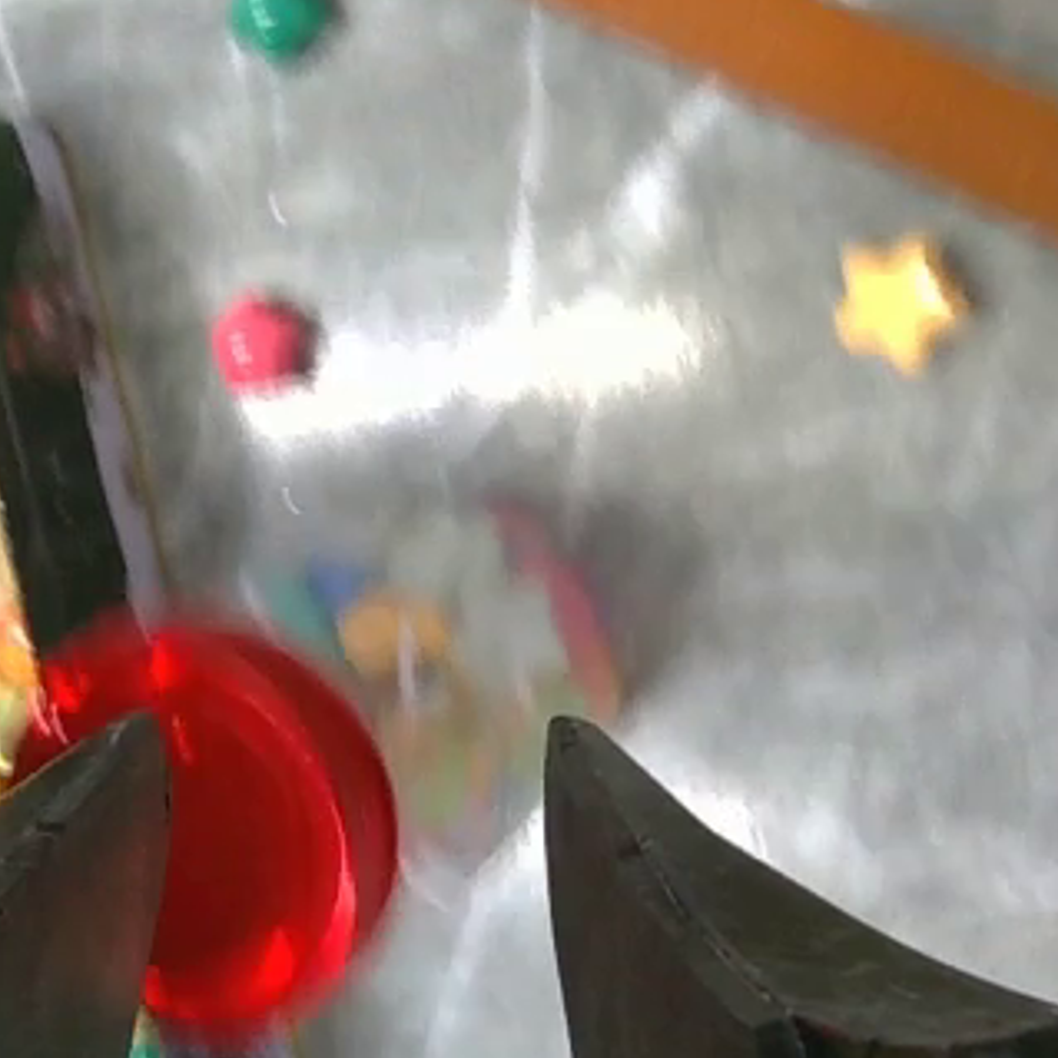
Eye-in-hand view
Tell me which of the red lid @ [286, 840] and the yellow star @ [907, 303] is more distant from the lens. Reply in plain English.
Probably the yellow star.
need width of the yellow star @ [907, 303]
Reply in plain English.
Somewhere near 23 millimeters.
